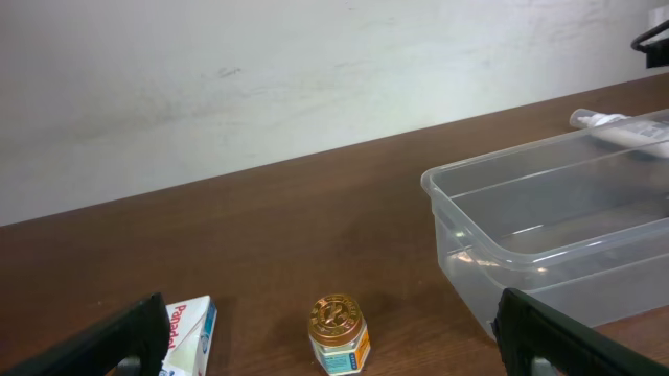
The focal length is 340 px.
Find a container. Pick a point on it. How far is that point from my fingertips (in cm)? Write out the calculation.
Where the fingertips would meet: pixel (332, 308), depth ≈ 9.5 cm
Container: pixel (338, 325), depth ≈ 23.6 cm
Forward = object depth − fingertip depth = 23.6 − 9.5 = 14.1 cm
Right of the fingertips ≈ 0.2 cm
Down from the fingertips ≈ 6.1 cm
Straight-line distance = √(forward² + right² + down²) = √(14.1² + 0.2² + 6.1²) = 15.4 cm
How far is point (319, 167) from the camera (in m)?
0.576
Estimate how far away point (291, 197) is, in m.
0.504
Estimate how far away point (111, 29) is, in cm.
49.2
